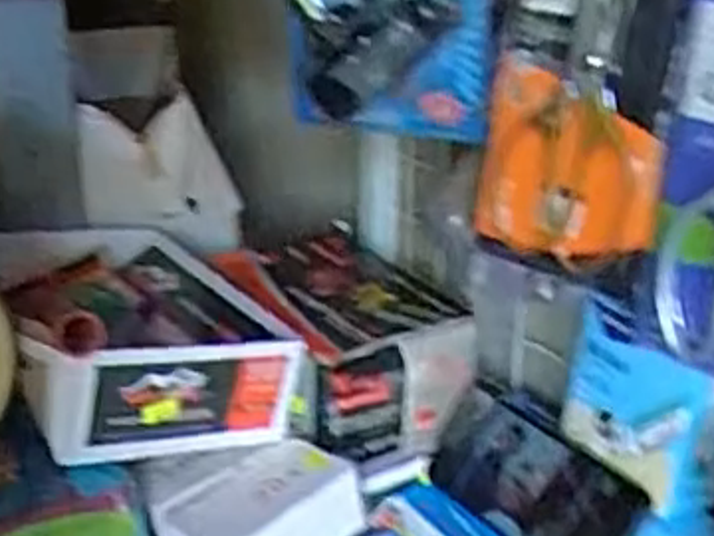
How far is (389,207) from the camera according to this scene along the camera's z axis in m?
0.958

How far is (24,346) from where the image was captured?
63.8 cm

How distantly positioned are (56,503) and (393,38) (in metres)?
0.330

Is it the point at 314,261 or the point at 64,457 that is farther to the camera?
the point at 314,261

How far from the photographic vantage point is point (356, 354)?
737mm

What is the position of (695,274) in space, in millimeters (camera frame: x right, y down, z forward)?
(177, 4, 601)

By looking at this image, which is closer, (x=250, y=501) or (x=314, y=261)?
(x=250, y=501)

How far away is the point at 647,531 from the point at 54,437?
35.0 centimetres

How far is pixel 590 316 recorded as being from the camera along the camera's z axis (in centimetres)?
72.1

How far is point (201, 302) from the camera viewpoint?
78.4 cm

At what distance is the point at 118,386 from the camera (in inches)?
25.38

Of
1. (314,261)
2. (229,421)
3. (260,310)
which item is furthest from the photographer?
(314,261)

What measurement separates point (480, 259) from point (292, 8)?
0.662ft

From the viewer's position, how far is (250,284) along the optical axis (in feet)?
2.678

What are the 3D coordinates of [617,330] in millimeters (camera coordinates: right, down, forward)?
(158, 38, 695)

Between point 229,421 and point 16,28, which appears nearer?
point 229,421

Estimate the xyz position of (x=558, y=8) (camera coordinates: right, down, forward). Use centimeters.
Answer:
(12.3, -15.8, 70.1)

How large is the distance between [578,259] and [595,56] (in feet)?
0.383

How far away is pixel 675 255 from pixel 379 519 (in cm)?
29.5

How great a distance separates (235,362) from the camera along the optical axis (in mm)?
672

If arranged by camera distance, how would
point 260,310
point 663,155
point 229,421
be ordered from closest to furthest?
point 663,155 → point 229,421 → point 260,310

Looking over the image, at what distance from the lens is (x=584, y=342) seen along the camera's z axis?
28.79 inches

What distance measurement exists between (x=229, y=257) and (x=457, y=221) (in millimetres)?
187
